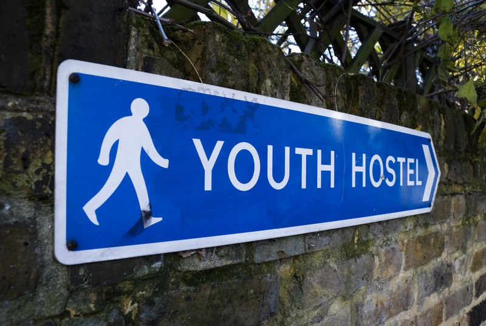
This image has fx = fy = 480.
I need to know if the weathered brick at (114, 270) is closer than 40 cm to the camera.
no
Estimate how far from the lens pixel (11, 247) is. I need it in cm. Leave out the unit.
76.5
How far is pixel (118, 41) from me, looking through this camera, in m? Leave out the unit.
0.875
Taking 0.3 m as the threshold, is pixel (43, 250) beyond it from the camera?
yes
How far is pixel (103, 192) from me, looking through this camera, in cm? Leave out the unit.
82.2
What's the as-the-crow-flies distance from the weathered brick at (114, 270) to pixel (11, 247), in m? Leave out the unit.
0.180
